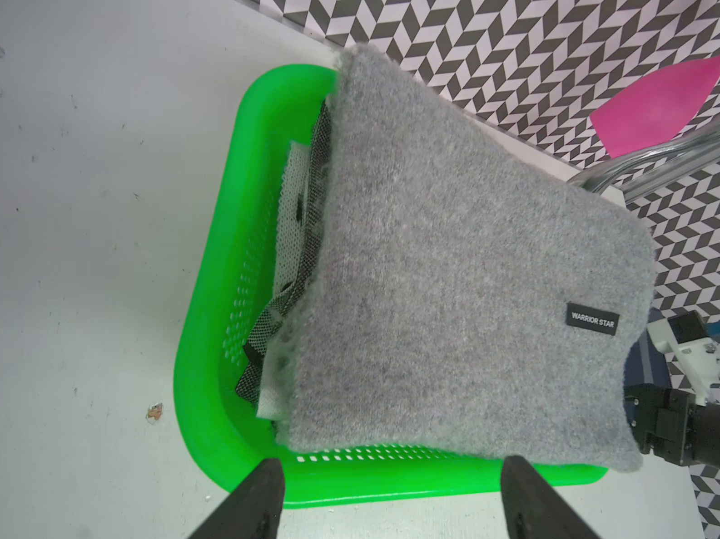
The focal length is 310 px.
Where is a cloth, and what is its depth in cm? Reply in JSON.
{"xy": [426, 346], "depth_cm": 18.7}
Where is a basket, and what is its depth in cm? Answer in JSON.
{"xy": [229, 439], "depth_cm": 15.3}
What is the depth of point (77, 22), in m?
0.256
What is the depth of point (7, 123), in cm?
21.7
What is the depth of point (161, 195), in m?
0.249
